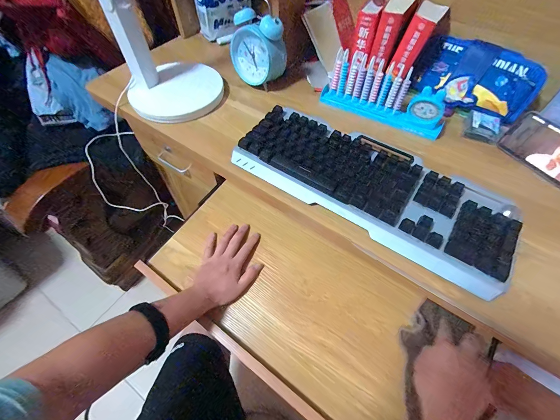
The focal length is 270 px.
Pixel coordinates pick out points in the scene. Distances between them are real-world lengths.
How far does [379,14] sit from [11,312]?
149.9 centimetres

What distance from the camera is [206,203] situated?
1.919 ft

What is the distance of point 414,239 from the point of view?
37.5cm

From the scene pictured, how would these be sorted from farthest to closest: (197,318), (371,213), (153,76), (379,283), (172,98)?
(172,98) > (153,76) > (379,283) > (197,318) > (371,213)

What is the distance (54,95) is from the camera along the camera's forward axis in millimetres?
690

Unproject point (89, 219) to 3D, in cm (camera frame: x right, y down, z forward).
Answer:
(-61.8, 3.1, 86.7)

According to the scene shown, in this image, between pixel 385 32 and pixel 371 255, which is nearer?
pixel 371 255

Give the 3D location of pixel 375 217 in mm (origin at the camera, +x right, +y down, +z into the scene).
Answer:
(138, 11, 385)

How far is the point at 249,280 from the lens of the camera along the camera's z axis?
497mm

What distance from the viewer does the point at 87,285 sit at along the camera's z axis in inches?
45.74

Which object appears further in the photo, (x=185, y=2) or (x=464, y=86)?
(x=185, y=2)

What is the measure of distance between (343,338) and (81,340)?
1.216 ft

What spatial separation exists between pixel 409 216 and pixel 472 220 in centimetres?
8.4

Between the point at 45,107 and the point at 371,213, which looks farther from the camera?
the point at 45,107

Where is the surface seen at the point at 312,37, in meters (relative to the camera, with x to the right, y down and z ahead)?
(0.070, -0.376, 0.582)

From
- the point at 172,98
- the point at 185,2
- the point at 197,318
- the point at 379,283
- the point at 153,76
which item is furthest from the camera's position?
the point at 185,2

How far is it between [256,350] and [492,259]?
0.371 m

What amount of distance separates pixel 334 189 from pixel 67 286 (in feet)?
4.091

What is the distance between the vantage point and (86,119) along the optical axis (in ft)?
2.398

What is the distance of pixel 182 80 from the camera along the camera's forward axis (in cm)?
60.5

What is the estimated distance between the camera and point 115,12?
453 mm

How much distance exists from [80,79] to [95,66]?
6.4 centimetres

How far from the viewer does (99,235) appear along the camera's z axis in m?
0.915
